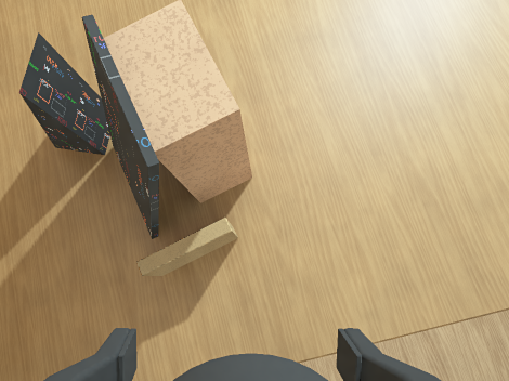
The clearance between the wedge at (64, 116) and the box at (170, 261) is 15.1cm.
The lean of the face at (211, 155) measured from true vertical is 0 deg.
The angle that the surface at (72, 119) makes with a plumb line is 0 deg.
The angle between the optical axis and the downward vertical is 13 deg.
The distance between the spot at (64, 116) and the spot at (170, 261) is 17.7cm.
